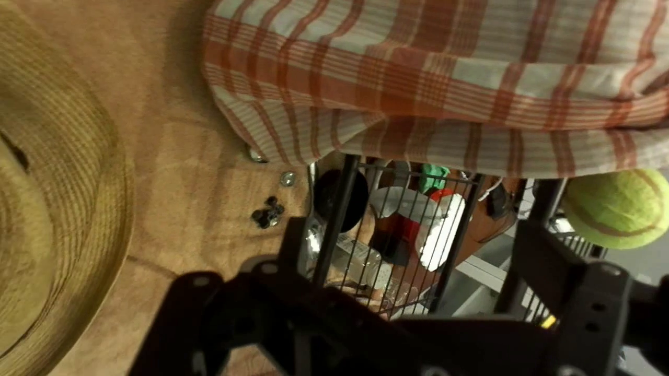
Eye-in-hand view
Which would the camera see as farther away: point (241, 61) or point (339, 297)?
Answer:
Point (241, 61)
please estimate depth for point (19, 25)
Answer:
Approximately 10.2 inches
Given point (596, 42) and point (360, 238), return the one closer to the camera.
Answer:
Point (596, 42)
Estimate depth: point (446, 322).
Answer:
Approximately 3.7 inches
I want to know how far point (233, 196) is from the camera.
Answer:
Approximately 17.7 inches
